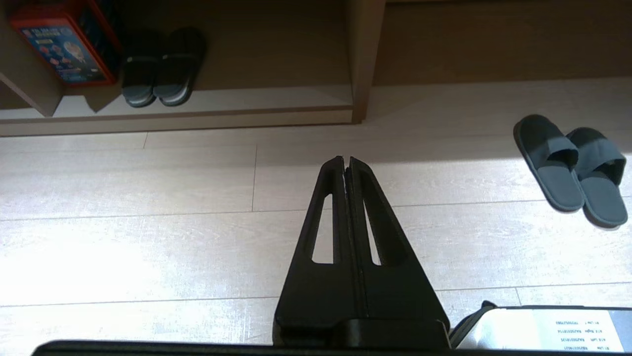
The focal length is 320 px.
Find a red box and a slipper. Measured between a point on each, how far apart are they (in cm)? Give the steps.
Red box: at (58, 25), depth ≈ 72.2 cm
Slipper: at (549, 151), depth ≈ 76.1 cm
Difference in the image plane ≈ 117.5 cm
Depth difference = 76.1 − 72.2 = 3.9 cm
Straight-line distance = √(difference in the image plane² + depth difference²) = √(117.5² + 3.9²) = 117.6 cm
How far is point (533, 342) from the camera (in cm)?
40.3
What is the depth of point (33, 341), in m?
0.629
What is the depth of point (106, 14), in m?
0.849
